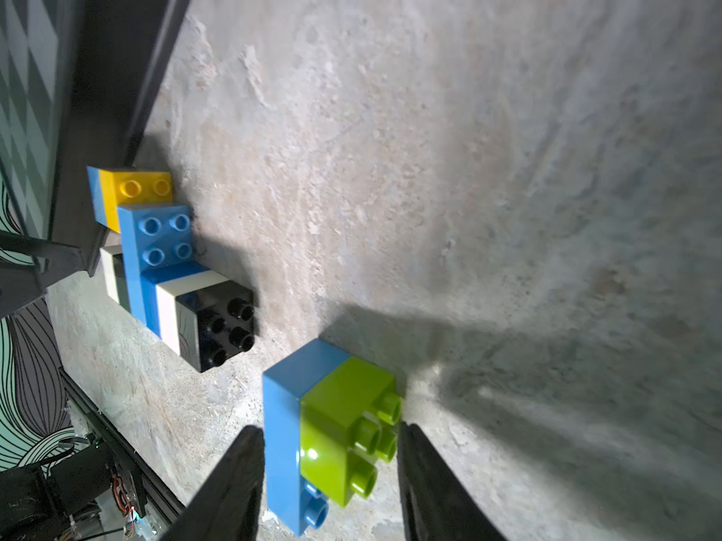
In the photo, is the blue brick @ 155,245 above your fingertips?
yes
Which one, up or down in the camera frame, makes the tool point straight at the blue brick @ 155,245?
up
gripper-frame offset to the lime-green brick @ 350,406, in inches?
0.3 to the right, 0.3 up, 0.2 forward
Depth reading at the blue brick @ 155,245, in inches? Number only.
6.4
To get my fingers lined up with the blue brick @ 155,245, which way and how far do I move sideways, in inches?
3.6 to the left
